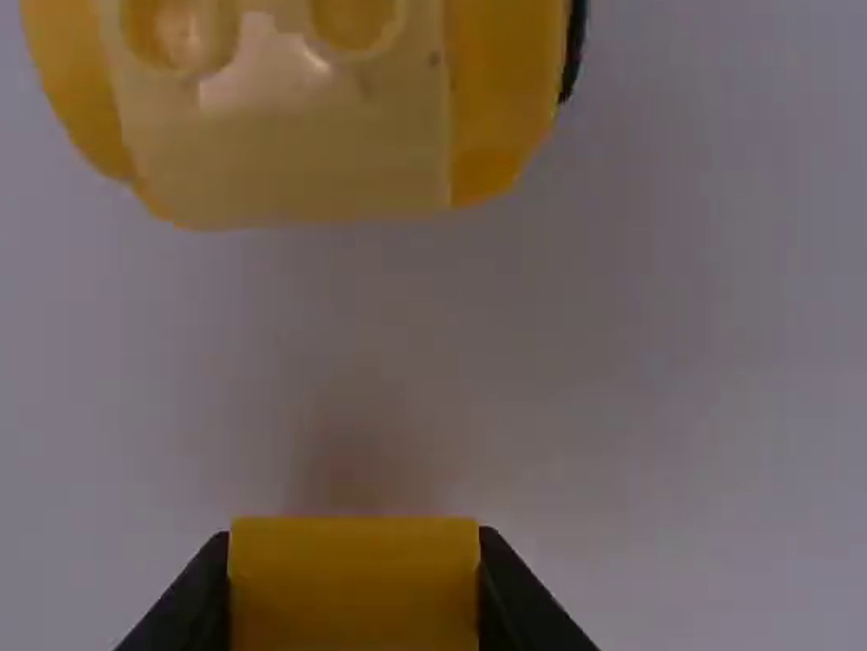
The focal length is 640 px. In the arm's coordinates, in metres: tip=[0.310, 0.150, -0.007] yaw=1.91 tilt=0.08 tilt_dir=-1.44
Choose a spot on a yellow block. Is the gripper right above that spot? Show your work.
Yellow block: pixel (346, 603)
Spot straight below the gripper: (362, 567)
Gap right in the picture ≈ 0.000 m
Gap up in the picture ≈ 0.008 m, after correcting for the viewing angle (in raw pixels, the point is below the landing spot)
Picture right, in the arm's axes = (cos(yaw), sin(yaw)) = (cos(1.91), sin(1.91)) = (-0.333, 0.943)
Picture up, in the arm's axes = (-sin(yaw), cos(yaw)) = (-0.943, -0.333)
Move = gap right × picture right + gap up × picture up = 0.000 × (-0.333, 0.943) + 0.008 × (-0.943, -0.333) = (-0.008, -0.003) m
Target = tip + move = (0.310, 0.150) + (-0.008, -0.003) = (0.302, 0.147) m
Length of the move = √((-0.008)² + (-0.003)²) = 0.009 m
Lined up (within 0.02 m)? 0.009 < 0.02, so yes
